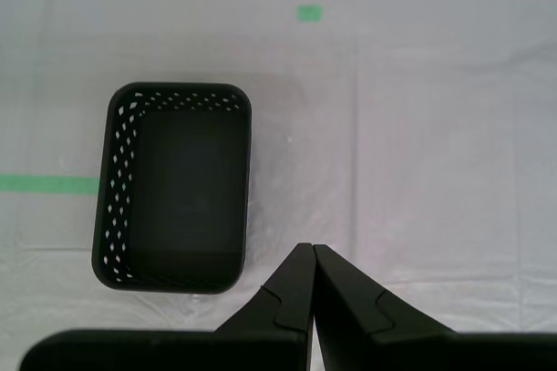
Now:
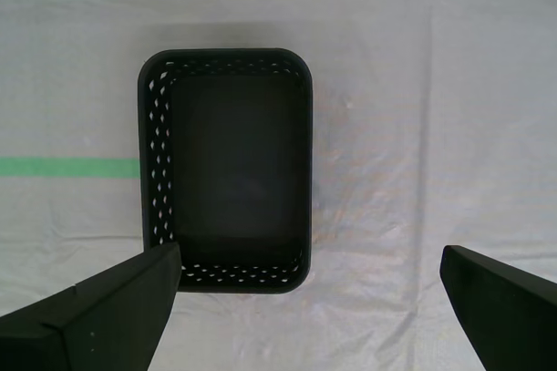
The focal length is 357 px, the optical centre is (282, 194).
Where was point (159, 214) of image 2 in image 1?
[113, 221]
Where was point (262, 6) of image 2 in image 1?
[221, 61]
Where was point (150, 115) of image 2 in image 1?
[117, 134]
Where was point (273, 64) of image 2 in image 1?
[224, 99]
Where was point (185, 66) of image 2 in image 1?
[152, 99]
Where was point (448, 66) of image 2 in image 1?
[372, 111]
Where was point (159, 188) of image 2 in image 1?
[116, 198]
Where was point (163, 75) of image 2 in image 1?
[133, 105]
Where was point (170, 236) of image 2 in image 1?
[123, 247]
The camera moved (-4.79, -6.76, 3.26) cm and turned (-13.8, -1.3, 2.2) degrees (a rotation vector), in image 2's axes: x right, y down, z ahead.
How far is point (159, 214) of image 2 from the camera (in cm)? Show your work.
Match in image 1: (113, 221)
Lens distortion: small
With the camera's turn undone = (113, 221) rotated by (13.8, 1.3, -2.2) degrees = (121, 141)
Shift in y = 141 - 214 = -73 px
Pixels from centre = 141 - 194 = -53 px
Depth = (focal length * move down - pixels from centre * move ahead) / shift = (357 * (-6.76) - (-53) * 3.26) / (-73) = (-2413.32 - (-172.78)) / (-73) = -2240.54 / (-73) = 30.7 cm
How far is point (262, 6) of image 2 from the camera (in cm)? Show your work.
Match in image 1: (221, 61)
Lens distortion: small
With the camera's turn undone = (221, 61) rotated by (13.8, 1.3, -2.2) degrees = (214, -45)
Shift in y = -45 - 6 = -51 px
Pixels from centre = -45 - 194 = -239 px
Depth = (focal length * move down - pixels from centre * move ahead) / shift = (357 * (-6.76) - (-239) * 3.26) / (-51) = (-2413.32 - (-779.14)) / (-51) = -1634.18 / (-51) = 32.0 cm
